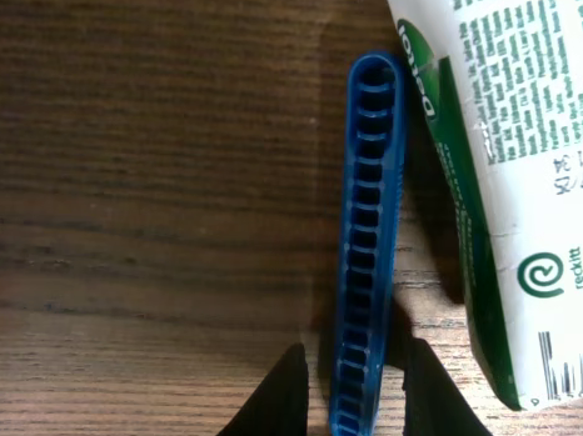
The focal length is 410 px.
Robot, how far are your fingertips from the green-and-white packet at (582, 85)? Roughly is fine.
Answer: 7cm
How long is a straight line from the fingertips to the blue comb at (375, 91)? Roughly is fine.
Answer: 6cm
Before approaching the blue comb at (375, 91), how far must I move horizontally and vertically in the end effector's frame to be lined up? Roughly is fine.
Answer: right 1cm, up 6cm
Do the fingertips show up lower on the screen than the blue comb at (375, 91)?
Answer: yes
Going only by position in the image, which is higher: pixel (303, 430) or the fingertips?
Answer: the fingertips
